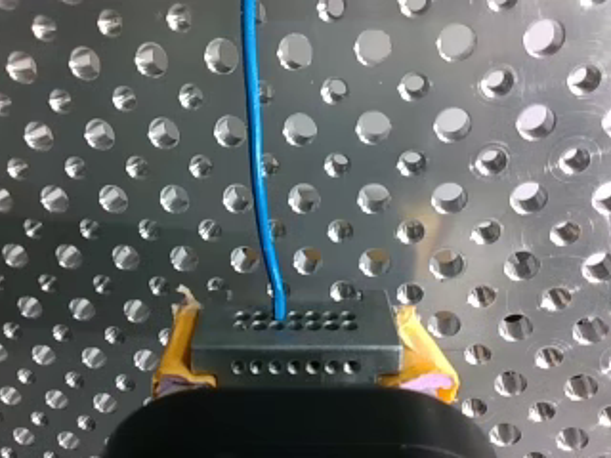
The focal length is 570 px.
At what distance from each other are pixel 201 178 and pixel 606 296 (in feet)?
0.391

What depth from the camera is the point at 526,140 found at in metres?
0.150

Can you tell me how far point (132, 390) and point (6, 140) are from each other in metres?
0.096

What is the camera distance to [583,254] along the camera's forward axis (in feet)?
0.524

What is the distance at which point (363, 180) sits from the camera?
0.161 meters

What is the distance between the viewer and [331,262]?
6.81 inches

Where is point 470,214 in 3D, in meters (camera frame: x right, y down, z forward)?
(0.045, -0.004, 0.160)

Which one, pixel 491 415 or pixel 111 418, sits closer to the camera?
pixel 491 415

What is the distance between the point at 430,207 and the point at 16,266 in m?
0.138

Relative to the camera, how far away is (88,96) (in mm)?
165

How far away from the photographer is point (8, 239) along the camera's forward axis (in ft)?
0.621

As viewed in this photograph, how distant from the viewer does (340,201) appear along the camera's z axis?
0.165 m

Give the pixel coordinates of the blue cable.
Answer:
(258, 172)

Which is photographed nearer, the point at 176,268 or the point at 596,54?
the point at 596,54

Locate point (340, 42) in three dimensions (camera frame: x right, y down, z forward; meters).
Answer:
(0.009, -0.047, 0.148)

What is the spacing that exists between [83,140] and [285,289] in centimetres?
7.6

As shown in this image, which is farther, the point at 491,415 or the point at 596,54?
the point at 491,415

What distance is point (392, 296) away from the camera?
17.4cm
